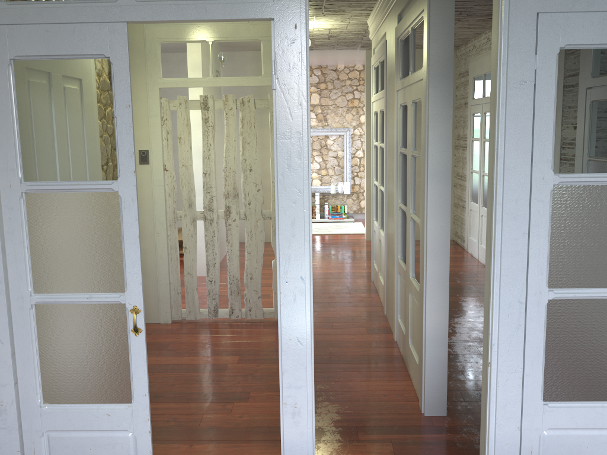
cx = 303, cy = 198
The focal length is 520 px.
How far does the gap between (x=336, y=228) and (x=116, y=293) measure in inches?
297

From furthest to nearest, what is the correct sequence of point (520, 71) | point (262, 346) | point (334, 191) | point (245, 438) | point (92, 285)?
1. point (334, 191)
2. point (262, 346)
3. point (245, 438)
4. point (92, 285)
5. point (520, 71)

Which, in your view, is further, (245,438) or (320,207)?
(320,207)

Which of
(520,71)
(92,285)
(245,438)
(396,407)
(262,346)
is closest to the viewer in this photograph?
(520,71)

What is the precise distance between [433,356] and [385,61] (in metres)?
2.74

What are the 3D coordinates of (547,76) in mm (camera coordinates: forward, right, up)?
(1850, 860, 428)

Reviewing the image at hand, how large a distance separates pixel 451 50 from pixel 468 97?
185 inches

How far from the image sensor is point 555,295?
1952 mm

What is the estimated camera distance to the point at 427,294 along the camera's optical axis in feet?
10.4

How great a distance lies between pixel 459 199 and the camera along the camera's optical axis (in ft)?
26.1

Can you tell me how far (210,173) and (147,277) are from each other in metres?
1.14

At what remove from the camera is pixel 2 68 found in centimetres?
189

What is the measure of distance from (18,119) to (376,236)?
4.48m

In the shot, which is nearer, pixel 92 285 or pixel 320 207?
pixel 92 285

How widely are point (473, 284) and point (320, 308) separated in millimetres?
1917

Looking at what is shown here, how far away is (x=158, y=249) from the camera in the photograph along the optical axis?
4.85m

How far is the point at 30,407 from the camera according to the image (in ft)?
6.75

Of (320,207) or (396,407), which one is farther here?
(320,207)

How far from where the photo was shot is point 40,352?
2.04m

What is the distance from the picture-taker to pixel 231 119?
4731 millimetres

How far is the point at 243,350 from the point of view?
4.31 meters

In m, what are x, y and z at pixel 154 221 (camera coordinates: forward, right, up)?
(4.83, -1.37, -0.22)

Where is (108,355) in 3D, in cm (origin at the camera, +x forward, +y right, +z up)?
(204, -76, -61)
